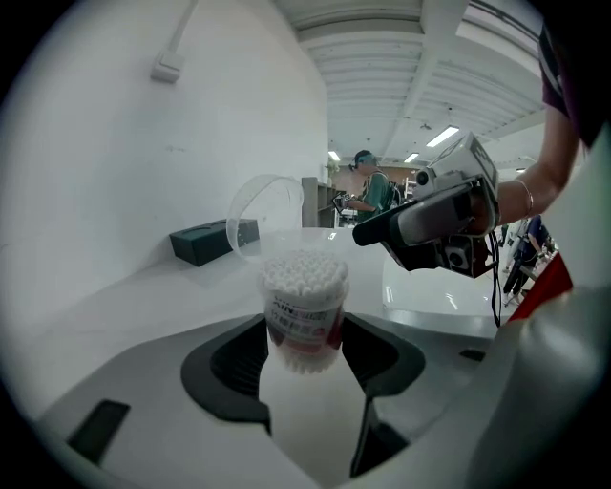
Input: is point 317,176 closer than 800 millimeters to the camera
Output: no
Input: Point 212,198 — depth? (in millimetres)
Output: ~444 millimeters
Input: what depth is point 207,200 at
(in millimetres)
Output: ~427 millimeters
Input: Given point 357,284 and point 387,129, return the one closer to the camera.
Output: point 357,284
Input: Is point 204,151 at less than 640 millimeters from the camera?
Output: yes
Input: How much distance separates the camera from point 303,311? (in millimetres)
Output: ~61 millimeters
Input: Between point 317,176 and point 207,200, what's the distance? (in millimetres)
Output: ~1287 millimeters
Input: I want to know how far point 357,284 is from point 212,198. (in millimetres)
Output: ~520 millimeters
